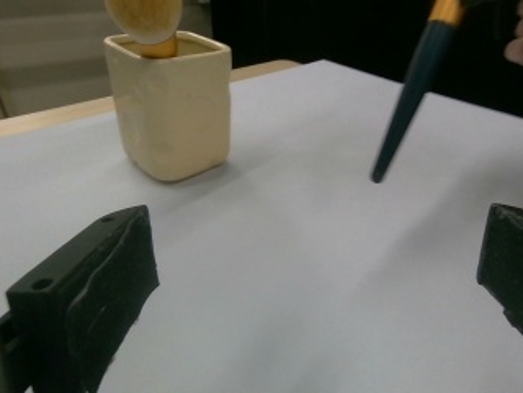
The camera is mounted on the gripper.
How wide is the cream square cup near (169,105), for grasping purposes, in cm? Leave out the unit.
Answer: 9.5
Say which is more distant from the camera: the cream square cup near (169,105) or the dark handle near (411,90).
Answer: cream square cup
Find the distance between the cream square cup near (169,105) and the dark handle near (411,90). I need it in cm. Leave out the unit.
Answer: 17.2
